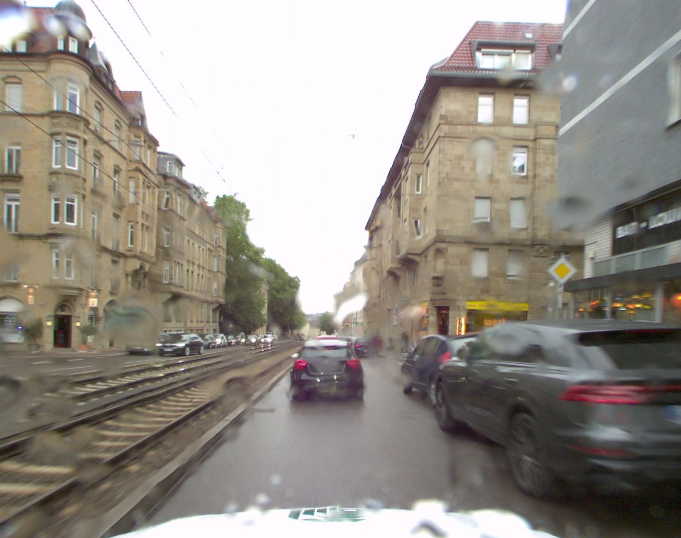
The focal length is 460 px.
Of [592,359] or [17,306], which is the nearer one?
[592,359]

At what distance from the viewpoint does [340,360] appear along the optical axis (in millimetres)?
10416

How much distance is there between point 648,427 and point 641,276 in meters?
7.64

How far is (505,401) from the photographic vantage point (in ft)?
15.8

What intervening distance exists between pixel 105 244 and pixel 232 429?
1216 inches

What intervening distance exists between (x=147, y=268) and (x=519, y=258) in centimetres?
2912

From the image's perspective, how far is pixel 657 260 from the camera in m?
10.2

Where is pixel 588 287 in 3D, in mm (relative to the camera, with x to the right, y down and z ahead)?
(6336, 523, 12159)

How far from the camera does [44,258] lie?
2855 cm

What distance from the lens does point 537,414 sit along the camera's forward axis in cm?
408

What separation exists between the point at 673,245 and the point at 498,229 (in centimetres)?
2014

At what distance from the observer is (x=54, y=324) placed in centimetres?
3019

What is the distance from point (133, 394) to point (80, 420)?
11.3ft

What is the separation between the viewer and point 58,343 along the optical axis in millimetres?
29870

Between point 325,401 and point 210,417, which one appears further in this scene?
point 325,401

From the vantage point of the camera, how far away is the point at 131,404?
29.2 feet

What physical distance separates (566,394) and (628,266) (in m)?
8.85

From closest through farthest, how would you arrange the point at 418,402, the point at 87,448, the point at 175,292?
the point at 87,448, the point at 418,402, the point at 175,292

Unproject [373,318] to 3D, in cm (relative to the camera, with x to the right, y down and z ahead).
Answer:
(462, 714, 6486)

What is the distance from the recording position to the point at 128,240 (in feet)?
121

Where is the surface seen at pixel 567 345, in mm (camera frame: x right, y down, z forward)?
(2036, 697, 4191)

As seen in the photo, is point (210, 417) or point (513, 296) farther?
point (513, 296)

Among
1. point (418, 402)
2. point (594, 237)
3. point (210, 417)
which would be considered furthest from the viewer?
point (594, 237)
